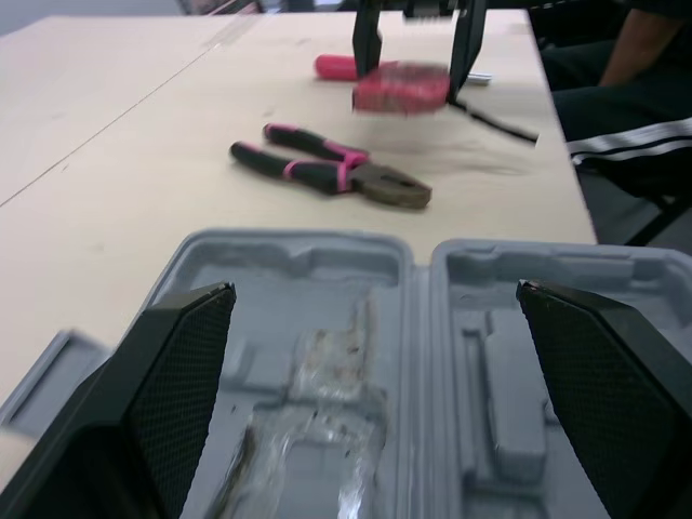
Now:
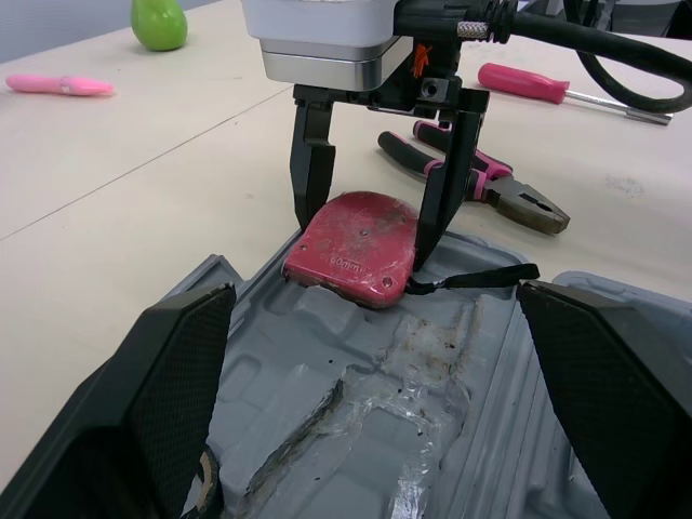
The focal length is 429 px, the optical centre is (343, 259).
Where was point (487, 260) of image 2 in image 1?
[366, 250]
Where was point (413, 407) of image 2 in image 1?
[333, 426]
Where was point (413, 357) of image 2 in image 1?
[320, 374]
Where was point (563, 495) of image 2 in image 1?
[494, 464]
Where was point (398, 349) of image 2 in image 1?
[302, 371]
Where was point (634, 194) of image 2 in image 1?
[480, 152]
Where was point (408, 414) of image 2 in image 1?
[330, 437]
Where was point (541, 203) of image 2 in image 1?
[403, 181]
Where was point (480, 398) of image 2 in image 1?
[395, 396]
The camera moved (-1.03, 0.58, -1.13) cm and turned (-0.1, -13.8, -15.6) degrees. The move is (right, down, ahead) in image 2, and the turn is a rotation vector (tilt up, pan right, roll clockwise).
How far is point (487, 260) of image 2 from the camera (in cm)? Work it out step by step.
Same point in image 1: (366, 250)
Lens distortion: small
With the camera's turn undone = (366, 250) rotated by (0.1, 13.8, 15.6) degrees = (474, 270)
Shift in x = 474 - 487 = -13 px
Pixels from centre = 474 - 343 = 131 px
Depth = (focal length × move right - pixels from centre × move ahead) / shift = (429 × (-1.03) - 131 × (-1.13)) / (-13) = (-441.87 - (-148.03)) / (-13) = -293.84 / (-13) = 22.6 cm
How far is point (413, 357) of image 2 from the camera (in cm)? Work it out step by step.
Same point in image 1: (320, 374)
Lens distortion: small
With the camera's turn undone = (320, 374) rotated by (0.1, 13.8, 15.6) degrees = (392, 378)
Shift in x = 392 - 413 = -21 px
Pixels from centre = 392 - 343 = 49 px
Depth = (focal length × move right - pixels from centre × move ahead) / shift = (429 × (-1.03) - 49 × (-1.13)) / (-21) = (-441.87 - (-55.37)) / (-21) = -386.5 / (-21) = 18.4 cm
